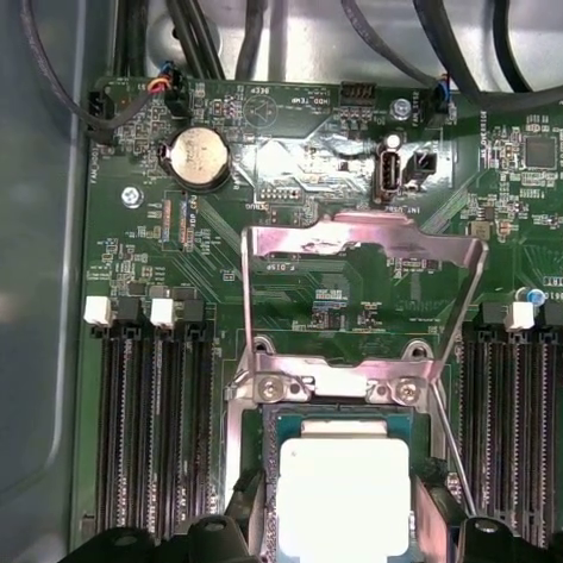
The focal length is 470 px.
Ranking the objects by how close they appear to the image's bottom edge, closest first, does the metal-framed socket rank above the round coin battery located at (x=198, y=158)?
Yes.

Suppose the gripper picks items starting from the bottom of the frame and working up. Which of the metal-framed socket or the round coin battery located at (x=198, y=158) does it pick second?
The round coin battery.

